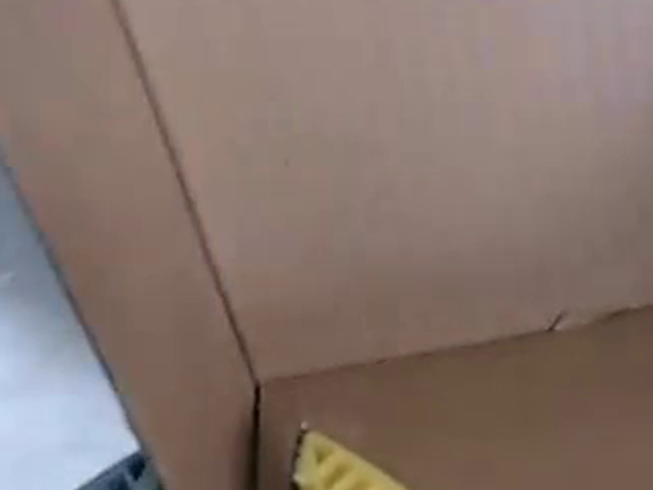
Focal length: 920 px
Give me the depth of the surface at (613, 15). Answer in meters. 0.153 meters
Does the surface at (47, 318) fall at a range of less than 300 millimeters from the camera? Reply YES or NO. YES
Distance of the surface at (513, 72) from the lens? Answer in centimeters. 15.6 centimeters
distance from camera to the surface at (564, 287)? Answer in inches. 6.8 inches
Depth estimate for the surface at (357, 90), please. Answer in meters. 0.155 meters
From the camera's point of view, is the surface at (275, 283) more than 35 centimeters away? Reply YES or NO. NO
